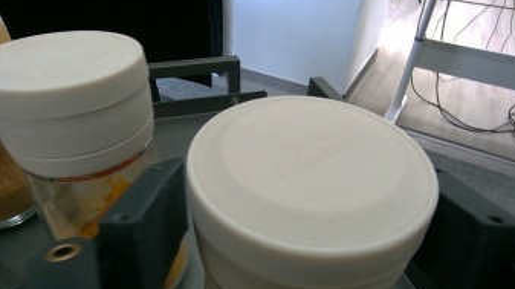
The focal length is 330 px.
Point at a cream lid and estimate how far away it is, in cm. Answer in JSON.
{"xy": [314, 188], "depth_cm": 6.6}
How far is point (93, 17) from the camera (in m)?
1.31
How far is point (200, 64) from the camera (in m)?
0.32
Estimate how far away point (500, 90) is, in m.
1.97
